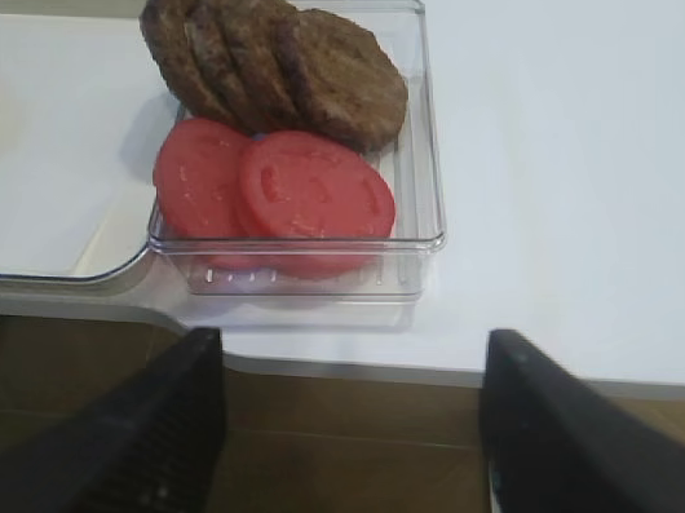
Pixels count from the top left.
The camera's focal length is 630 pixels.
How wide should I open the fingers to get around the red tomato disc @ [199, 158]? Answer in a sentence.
Edge to edge, the red tomato disc @ [199, 158] spans 40 mm.
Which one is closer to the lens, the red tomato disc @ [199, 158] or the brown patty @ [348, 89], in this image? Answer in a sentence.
Comparing the red tomato disc @ [199, 158] with the brown patty @ [348, 89], the nearer to the camera is the red tomato disc.
